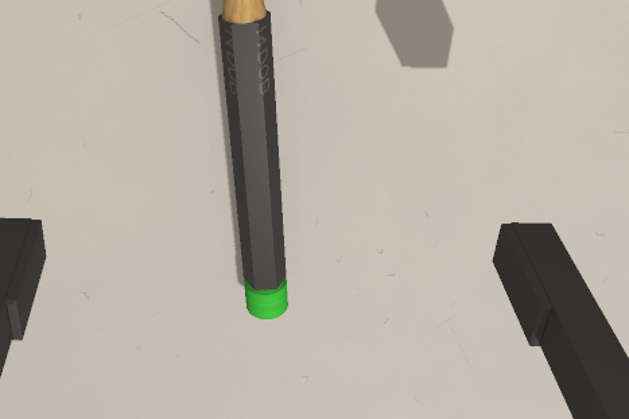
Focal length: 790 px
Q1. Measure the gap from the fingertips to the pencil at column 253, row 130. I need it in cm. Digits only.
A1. 2.9

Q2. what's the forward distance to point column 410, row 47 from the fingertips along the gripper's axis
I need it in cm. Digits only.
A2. 3.8

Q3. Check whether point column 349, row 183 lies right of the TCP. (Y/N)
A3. Y

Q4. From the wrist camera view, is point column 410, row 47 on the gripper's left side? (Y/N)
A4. N

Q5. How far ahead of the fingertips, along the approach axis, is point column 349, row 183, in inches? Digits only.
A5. 1.5

